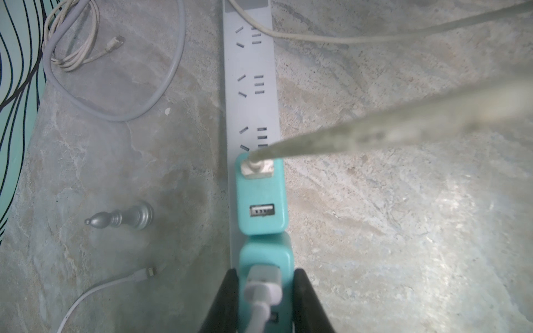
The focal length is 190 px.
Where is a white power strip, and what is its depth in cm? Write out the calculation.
Pixel: (252, 112)
Edge pixels: (226, 133), (280, 132)
Span in the image = √((280 − 226)² + (133 − 132)²) = 54 px
Physical span ≈ 4.3 cm
Distance = focal length × physical span ÷ span in the image = 190 × 4.3 ÷ 54 = 15.1 cm
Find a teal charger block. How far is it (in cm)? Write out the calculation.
Pixel: (261, 192)
Edge pixels: (236, 194), (285, 192)
Span in the image = √((285 − 236)² + (194 − 192)²) = 49 px
Physical span ≈ 2.3 cm
Distance = focal length × physical span ÷ span in the image = 190 × 2.3 ÷ 49 = 8.9 cm
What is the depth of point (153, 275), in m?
0.199
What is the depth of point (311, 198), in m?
0.163
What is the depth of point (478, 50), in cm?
14.1
